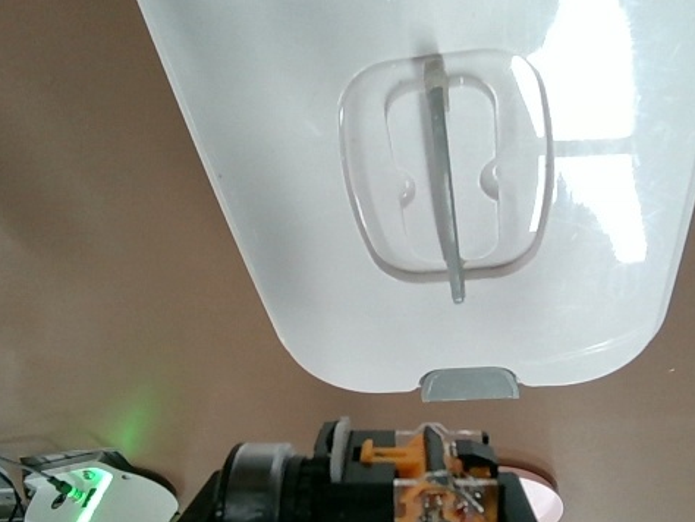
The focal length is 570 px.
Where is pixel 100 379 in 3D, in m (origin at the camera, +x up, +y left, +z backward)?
(-0.137, 0.284, -0.675)

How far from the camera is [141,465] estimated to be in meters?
0.80

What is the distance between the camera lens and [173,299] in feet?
1.88

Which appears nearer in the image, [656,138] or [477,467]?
[477,467]

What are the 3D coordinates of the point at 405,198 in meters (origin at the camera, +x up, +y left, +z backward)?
(0.031, -0.029, -0.284)

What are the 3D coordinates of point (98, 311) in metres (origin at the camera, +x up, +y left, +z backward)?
(-0.053, 0.252, -0.600)

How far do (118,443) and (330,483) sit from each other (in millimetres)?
733

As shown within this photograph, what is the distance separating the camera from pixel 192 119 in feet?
0.89

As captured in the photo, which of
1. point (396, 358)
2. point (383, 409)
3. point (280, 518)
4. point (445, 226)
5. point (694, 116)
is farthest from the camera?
point (383, 409)

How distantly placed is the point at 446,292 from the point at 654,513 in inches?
25.48

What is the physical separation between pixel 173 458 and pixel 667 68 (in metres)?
0.74

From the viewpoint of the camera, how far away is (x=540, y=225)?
282mm

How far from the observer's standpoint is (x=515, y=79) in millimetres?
239

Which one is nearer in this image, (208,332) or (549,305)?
(549,305)

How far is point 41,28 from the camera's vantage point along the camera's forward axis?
419 mm

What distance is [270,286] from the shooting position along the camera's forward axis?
13.01 inches

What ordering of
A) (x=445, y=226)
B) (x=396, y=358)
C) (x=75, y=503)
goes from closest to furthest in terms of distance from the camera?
(x=445, y=226) → (x=396, y=358) → (x=75, y=503)

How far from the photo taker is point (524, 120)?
249 millimetres

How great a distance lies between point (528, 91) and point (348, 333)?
0.574 feet

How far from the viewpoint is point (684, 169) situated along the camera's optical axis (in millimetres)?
251

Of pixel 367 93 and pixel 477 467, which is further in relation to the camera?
pixel 367 93

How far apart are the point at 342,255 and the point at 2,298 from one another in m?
0.46

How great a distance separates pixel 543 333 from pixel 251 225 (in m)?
0.18
